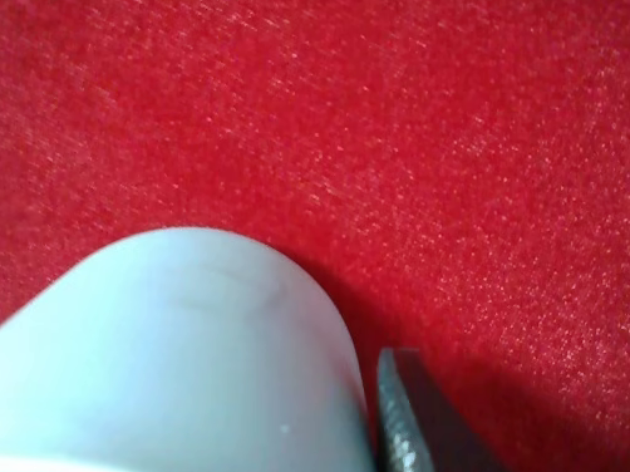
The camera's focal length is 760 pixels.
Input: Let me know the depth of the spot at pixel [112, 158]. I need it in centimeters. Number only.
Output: 17.2
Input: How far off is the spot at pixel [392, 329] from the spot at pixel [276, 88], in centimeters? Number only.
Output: 5.9
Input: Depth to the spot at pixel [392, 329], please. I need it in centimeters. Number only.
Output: 16.9
